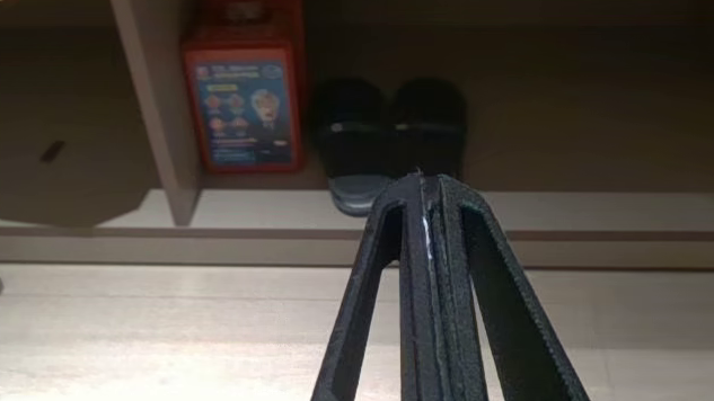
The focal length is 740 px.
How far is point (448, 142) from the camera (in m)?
0.995
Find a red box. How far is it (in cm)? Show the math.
Pixel: (244, 42)
Opposite edges: (188, 81), (303, 81)
Size in the image = 303 - 188 = 115 px
Physical size ~ 14.2 cm
Depth = focal length * physical size / size in the image = 740 * 14.2 / 115 = 91.4 cm
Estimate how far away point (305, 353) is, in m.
0.882
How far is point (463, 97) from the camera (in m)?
1.113
